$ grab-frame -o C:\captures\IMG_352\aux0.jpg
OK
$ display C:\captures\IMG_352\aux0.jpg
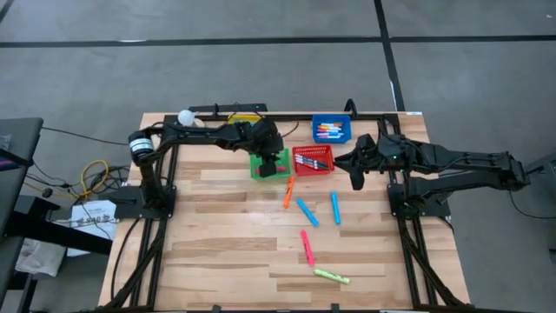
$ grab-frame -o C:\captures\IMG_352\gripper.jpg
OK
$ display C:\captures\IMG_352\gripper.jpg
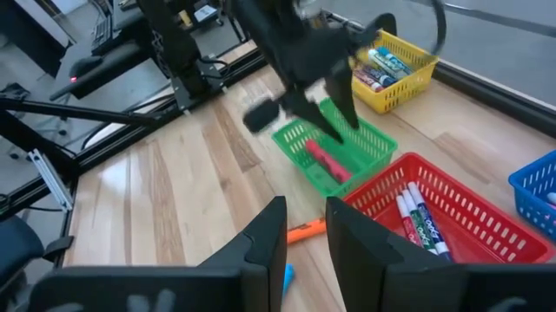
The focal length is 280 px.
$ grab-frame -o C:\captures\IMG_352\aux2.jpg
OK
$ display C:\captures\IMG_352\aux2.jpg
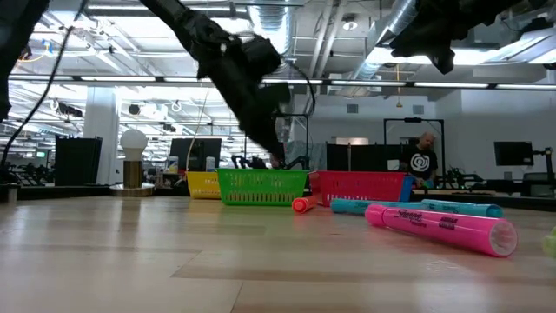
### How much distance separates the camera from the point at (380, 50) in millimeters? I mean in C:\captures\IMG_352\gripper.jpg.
510

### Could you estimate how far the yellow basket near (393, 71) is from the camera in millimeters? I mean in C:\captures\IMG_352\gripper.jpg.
469

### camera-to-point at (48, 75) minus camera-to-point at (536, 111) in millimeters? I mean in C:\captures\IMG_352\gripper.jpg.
3052

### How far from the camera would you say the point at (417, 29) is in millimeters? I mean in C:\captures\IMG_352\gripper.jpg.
2050

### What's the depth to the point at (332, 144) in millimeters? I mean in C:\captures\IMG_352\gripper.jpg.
452

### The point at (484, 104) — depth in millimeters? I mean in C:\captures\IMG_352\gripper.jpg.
400

